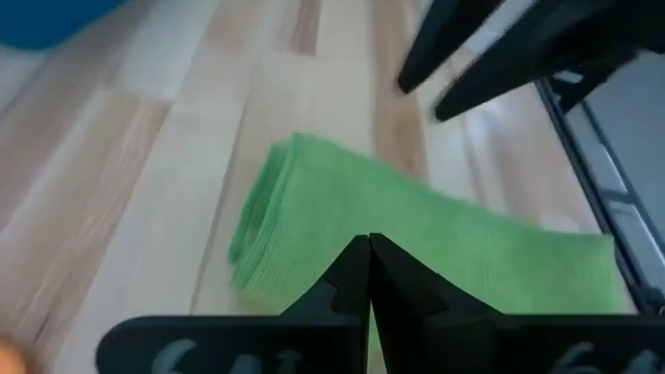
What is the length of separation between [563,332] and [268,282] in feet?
0.474

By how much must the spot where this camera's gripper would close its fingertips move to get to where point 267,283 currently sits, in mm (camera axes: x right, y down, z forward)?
(-43, 26, 54)

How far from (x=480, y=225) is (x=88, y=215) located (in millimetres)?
224

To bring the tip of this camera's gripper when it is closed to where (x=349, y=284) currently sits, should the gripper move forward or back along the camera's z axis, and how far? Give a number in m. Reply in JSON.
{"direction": "back", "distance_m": 0.040}

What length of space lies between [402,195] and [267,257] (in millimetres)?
95

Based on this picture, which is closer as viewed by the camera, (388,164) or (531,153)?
(388,164)

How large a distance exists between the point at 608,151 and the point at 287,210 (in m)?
2.275

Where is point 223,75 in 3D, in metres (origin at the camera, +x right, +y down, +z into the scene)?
(-0.081, -0.083, 0.242)

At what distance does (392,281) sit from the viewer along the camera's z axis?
0.074 meters

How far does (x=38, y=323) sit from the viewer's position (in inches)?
5.34

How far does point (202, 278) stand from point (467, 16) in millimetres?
166

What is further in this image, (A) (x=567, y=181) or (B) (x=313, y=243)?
(A) (x=567, y=181)

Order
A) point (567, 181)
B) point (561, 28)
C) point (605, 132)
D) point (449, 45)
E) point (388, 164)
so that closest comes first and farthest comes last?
point (561, 28)
point (449, 45)
point (388, 164)
point (567, 181)
point (605, 132)

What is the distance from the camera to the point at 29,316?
136 millimetres

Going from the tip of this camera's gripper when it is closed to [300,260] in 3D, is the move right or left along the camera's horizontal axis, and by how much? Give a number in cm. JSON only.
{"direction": "left", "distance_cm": 2.8}

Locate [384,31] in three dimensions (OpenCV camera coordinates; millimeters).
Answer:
(50, -159, 336)

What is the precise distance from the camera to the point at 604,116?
2027mm

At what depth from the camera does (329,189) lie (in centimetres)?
20.1

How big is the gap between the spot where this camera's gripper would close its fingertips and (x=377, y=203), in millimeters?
99

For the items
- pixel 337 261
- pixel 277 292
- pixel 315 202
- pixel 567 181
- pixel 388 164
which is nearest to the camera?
pixel 337 261

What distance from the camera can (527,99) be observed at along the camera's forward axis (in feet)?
1.095

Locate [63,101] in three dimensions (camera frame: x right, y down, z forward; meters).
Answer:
(-0.160, -0.053, 0.196)

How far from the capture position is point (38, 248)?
0.151 meters

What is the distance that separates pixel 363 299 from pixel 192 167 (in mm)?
160

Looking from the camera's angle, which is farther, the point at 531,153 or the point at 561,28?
the point at 531,153

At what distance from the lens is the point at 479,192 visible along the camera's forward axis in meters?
0.242

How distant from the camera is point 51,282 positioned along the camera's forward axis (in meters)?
0.145
